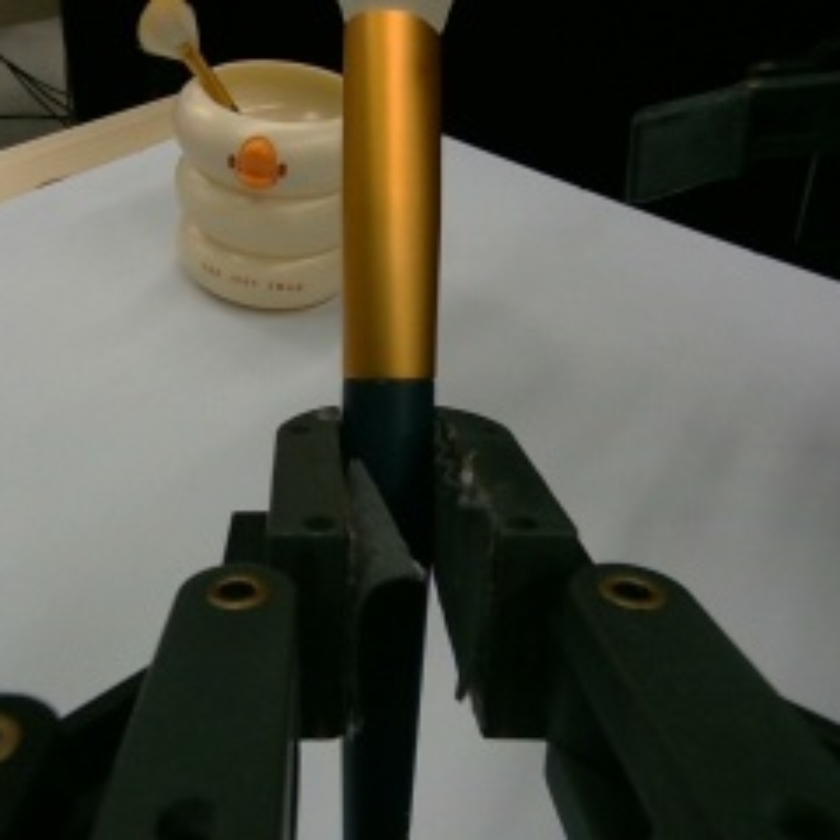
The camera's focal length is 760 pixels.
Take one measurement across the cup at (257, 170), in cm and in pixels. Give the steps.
Real size ≈ 12.9 cm
Endpoints: (257, 61), (257, 306)
Size in pixels = 306 - 61 = 245 px
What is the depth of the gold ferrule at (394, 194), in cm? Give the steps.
Real size ≈ 1.1 cm
Endpoints: (344, 194), (439, 194)
Size in pixels = 439 - 344 = 95 px
Depth = focal length * real size / size in pixels = 760 * 1.1 / 95 = 8.8 cm
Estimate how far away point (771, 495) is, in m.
0.34
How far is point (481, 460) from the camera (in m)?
0.08
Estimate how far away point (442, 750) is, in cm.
24.2
